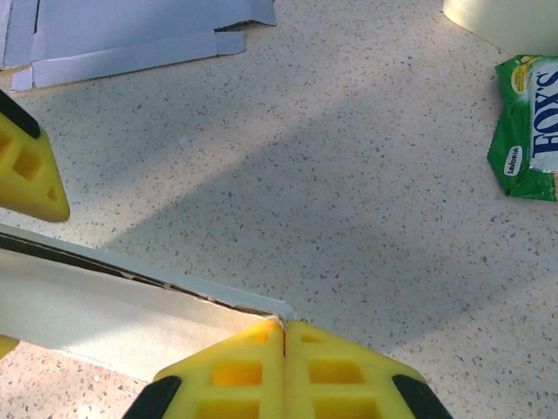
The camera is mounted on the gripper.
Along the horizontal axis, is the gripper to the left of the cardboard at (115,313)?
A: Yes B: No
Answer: B
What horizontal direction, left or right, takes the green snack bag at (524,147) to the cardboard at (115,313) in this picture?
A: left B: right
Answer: A
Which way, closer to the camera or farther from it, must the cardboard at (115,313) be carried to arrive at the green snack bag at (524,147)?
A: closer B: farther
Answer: B
